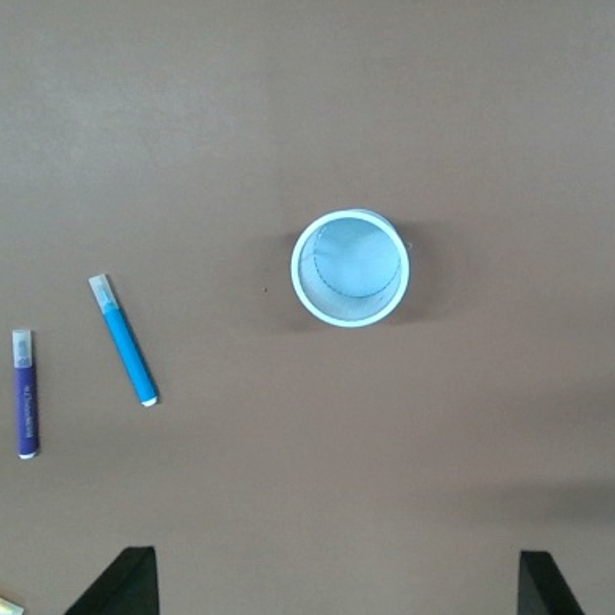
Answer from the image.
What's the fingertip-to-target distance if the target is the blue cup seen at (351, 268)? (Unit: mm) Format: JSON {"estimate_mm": 407}
